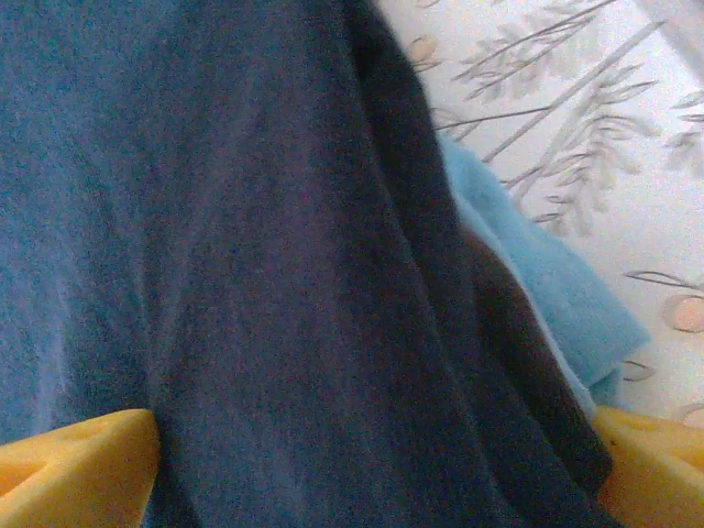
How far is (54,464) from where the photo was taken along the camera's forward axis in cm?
6.8

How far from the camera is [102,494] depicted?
0.243ft

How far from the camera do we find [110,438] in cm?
7.8

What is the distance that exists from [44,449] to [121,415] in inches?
0.56

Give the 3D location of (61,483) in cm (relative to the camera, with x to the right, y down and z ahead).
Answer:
(-4.5, 3.3, 6.4)

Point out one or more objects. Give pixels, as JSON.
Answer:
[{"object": "light blue cloth", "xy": [549, 297]}]

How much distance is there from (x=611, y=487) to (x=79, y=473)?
91mm

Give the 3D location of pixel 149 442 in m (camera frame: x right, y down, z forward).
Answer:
(-0.043, 0.037, 0.088)

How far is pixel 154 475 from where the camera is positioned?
9.0cm

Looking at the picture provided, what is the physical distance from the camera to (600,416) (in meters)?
0.082

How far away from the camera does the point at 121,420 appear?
0.083 m

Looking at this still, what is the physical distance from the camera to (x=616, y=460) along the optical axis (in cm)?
7.5

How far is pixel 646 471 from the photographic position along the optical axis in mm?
68

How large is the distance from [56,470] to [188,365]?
2.6 cm
